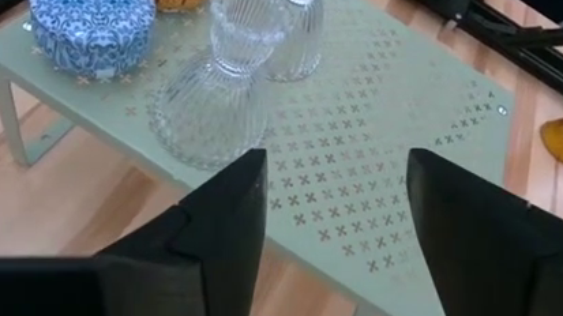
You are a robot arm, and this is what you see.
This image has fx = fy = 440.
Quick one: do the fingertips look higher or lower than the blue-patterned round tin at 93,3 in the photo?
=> lower
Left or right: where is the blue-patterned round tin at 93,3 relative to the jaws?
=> left
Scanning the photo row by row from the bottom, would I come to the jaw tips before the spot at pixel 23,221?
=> no
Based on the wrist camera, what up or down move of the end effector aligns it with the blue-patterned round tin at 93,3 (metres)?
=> up 0.022 m
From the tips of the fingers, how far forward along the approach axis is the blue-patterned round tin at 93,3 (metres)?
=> about 0.138 m
